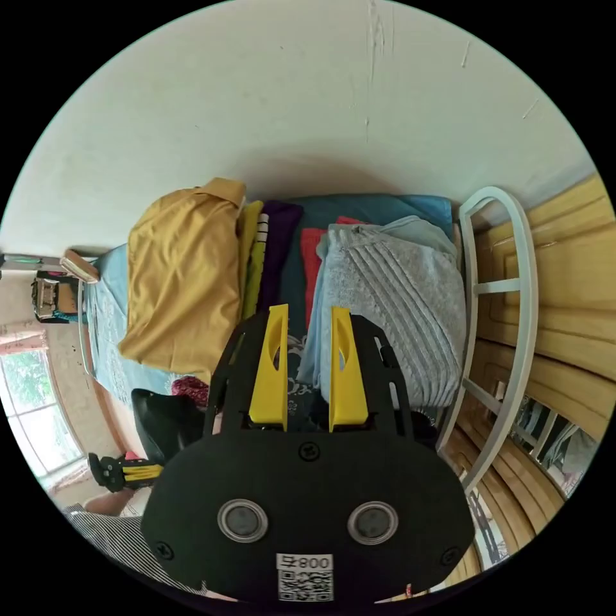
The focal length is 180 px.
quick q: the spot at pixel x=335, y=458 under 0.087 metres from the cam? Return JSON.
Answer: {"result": true}
